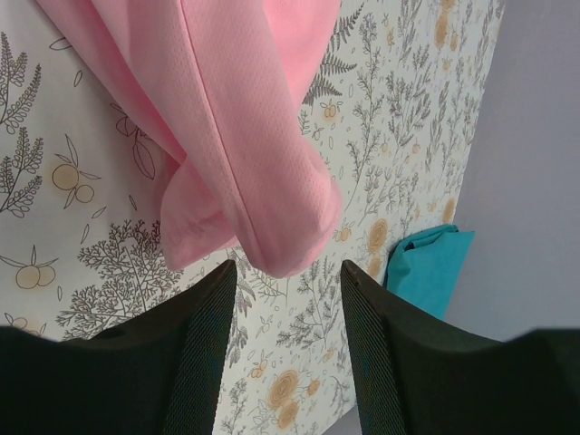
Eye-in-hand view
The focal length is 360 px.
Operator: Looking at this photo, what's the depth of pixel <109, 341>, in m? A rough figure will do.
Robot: 0.07 metres.
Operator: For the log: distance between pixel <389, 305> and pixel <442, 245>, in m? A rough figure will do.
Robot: 0.43 metres.
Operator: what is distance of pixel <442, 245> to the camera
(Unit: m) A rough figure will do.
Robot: 0.48 metres.
